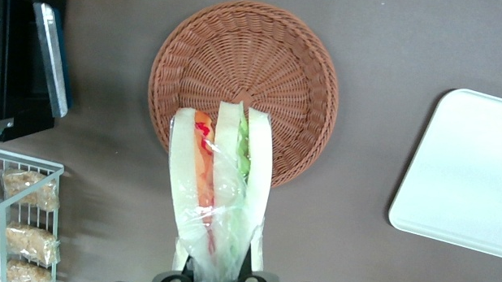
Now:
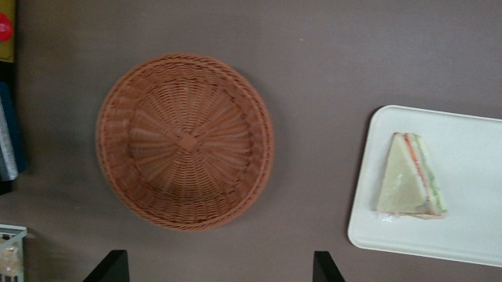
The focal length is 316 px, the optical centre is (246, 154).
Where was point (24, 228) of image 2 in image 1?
[62, 166]
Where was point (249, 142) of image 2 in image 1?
[307, 108]
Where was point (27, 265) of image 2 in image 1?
[61, 202]
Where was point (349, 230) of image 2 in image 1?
[391, 211]
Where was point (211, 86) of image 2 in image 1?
[277, 43]
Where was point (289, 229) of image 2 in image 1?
[330, 202]
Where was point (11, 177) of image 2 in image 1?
[62, 114]
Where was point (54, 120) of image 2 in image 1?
[103, 58]
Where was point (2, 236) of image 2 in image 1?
[39, 171]
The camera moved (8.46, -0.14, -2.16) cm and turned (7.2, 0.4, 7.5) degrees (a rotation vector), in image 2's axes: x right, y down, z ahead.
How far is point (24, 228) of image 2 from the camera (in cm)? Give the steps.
Match in image 1: (62, 166)
Lens distortion: small
Corrected for the turn = (62, 166) rotated by (-7.2, -0.4, -7.5) degrees = (62, 231)
Parallax in x = 62 - 24 = 38 px
Pixels from centre = 62 - 246 = -184 px
Depth = (focal length * move right - pixels from centre * move ahead) / parallax = (316 * 8.46 - (-184) * (-2.16)) / 38 = (2673.36 - 397.44) / 38 = 2275.92 / 38 = 59.9 cm
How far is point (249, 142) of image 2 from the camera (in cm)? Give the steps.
Match in image 1: (307, 108)
Lens distortion: small
Corrected for the turn = (307, 108) rotated by (-7.2, -0.4, -7.5) degrees = (300, 141)
Parallax in x = 300 - 249 = 51 px
Pixels from centre = 300 - 246 = 54 px
Depth = (focal length * move right - pixels from centre * move ahead) / parallax = (316 * 8.46 - 54 * (-2.16)) / 51 = (2673.36 - (-116.64)) / 51 = 2790 / 51 = 54.7 cm
